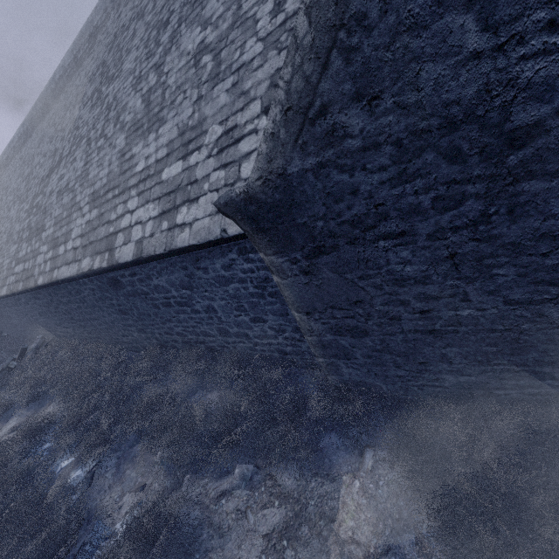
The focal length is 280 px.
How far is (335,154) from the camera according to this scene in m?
2.10

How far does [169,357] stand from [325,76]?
672cm

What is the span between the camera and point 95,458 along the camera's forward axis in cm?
498

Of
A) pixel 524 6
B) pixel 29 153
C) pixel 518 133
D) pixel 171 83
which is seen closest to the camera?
pixel 524 6

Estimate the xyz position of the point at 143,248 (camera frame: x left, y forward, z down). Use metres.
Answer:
(2.20, 4.52, -0.50)

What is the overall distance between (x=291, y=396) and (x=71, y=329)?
950 cm

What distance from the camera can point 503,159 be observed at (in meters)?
1.75

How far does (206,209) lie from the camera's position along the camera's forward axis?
371cm

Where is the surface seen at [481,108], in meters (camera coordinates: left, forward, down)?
(-1.19, 1.65, -1.01)

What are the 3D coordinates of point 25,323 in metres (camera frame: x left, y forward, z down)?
(11.38, 12.54, 1.98)

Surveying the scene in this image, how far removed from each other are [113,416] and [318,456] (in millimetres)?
4693

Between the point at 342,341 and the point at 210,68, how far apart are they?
4.38m

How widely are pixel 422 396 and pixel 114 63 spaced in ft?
32.3

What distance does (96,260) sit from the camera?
5.59 meters

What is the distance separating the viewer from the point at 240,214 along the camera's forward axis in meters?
2.76

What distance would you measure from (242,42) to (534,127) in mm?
3797

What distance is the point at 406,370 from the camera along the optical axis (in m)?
3.26

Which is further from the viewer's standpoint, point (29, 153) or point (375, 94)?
point (29, 153)

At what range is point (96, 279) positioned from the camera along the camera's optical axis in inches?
249

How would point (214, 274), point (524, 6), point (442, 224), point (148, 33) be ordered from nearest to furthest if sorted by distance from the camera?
point (524, 6)
point (442, 224)
point (214, 274)
point (148, 33)

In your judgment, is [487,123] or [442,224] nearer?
[487,123]

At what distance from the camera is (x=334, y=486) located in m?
3.24

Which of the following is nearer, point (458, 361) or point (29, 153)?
point (458, 361)
